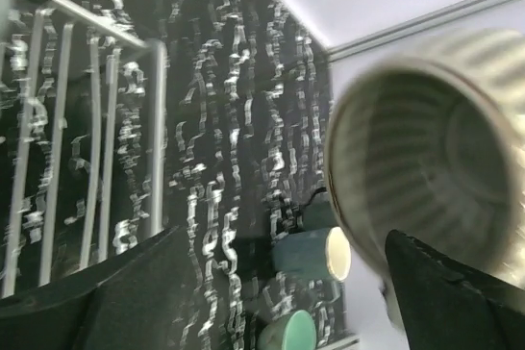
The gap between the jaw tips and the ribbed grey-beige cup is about 10.0 cm.
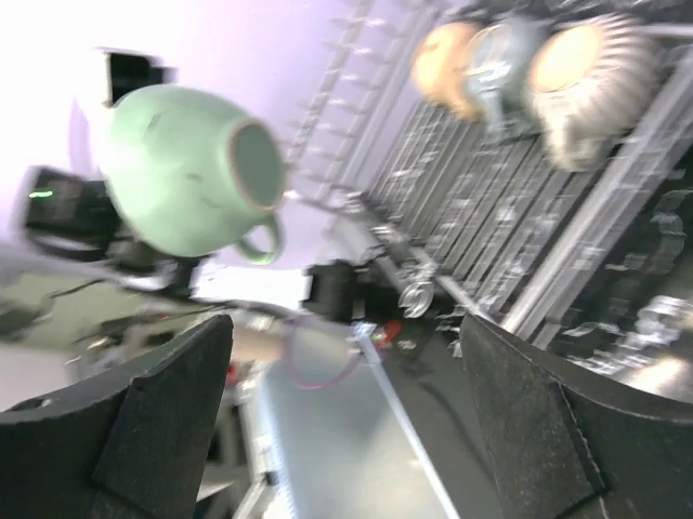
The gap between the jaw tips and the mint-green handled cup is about 10.4 cm.
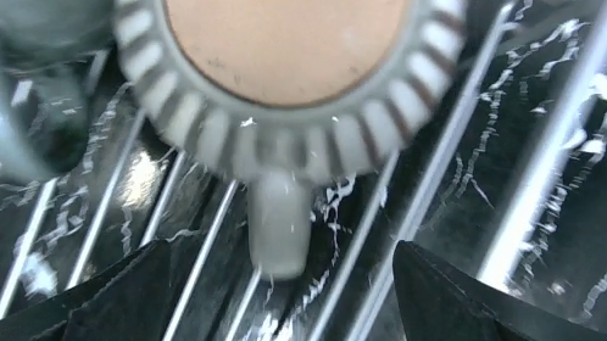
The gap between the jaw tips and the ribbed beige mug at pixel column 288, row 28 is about 6.8 cm.
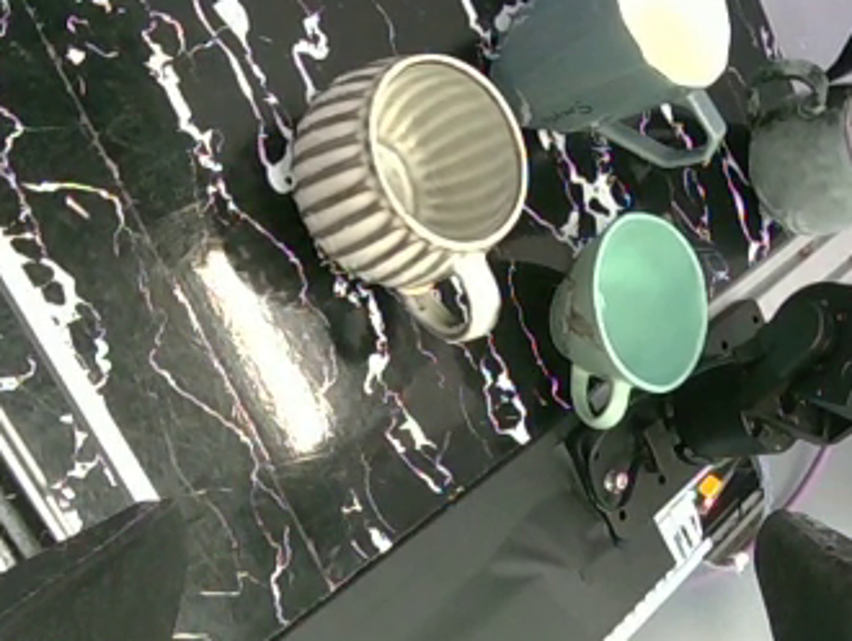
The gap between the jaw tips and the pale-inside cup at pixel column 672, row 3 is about 41.2 cm.
